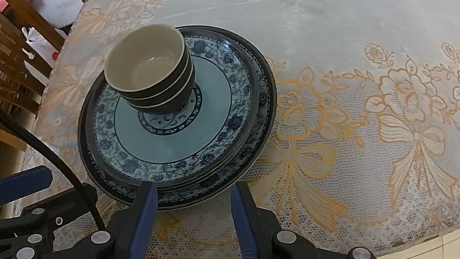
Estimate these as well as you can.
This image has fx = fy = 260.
The breadth of the bowl at pixel [152, 56] is about 5.8 cm.
By my estimate, the bowl at pixel [152, 56] is 18.5 cm from the camera.
